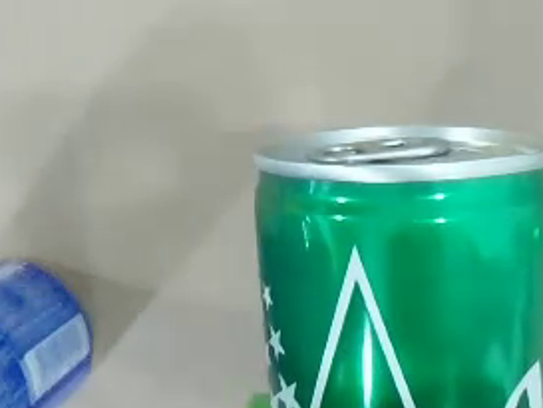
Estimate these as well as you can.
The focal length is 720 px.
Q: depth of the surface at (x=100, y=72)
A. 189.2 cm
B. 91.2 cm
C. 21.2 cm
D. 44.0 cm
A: C. 21.2 cm
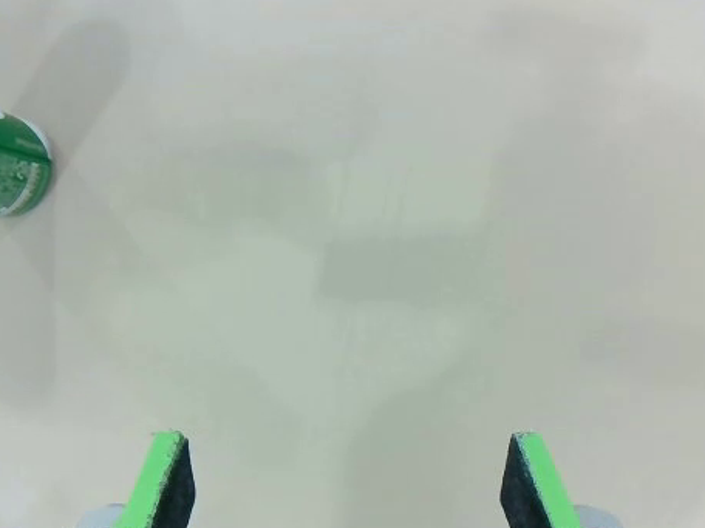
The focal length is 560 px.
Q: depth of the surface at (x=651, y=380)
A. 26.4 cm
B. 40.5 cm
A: A. 26.4 cm
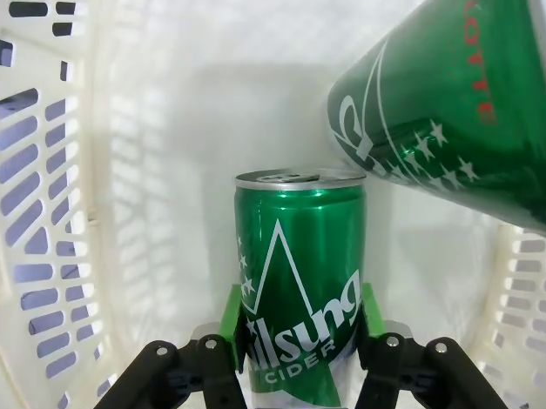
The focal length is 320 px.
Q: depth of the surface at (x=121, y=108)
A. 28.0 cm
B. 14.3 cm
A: B. 14.3 cm
